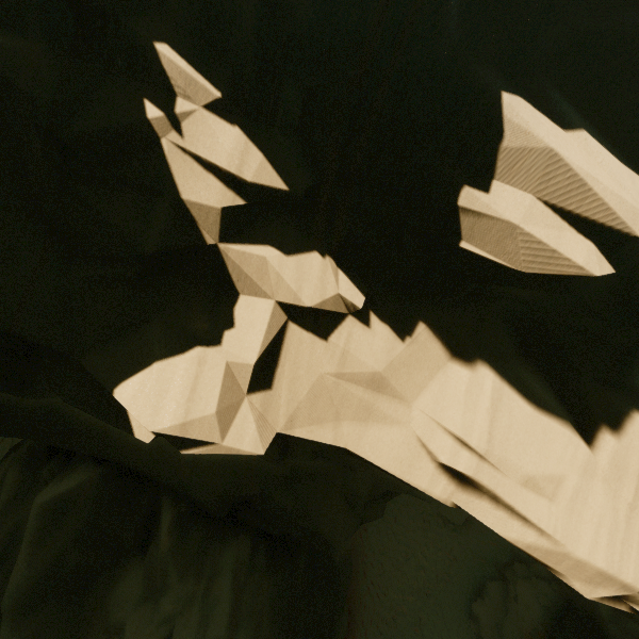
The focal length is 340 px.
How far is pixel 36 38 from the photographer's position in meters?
3.90

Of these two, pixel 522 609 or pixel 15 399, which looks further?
pixel 522 609

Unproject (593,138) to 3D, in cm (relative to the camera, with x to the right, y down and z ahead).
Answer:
(316, -207, 397)

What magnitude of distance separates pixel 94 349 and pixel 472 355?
18.3 feet

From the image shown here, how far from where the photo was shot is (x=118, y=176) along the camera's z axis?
13.6ft

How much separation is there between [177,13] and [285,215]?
252 centimetres

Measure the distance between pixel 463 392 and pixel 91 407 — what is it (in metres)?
5.47

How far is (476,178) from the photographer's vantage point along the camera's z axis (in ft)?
13.6

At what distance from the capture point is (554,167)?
386 cm

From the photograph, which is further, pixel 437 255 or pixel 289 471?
pixel 289 471

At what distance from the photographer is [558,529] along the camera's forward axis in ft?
18.6

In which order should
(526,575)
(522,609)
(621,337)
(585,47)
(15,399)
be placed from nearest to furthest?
(585,47) < (621,337) < (15,399) < (522,609) < (526,575)

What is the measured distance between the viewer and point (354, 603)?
15789 mm

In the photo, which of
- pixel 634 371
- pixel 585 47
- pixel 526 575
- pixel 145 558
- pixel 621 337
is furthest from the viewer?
pixel 526 575

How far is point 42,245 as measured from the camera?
4.37 metres

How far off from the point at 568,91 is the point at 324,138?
2908 mm

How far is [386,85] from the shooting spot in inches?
160

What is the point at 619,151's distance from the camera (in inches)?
167

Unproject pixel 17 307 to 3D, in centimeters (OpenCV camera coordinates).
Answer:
(-374, -15, 422)

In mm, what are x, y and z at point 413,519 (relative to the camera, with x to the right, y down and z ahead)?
(5485, 11650, 19637)

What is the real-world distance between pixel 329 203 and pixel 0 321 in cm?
441

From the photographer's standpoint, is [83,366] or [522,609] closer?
[83,366]

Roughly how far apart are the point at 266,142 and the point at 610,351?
6453 millimetres
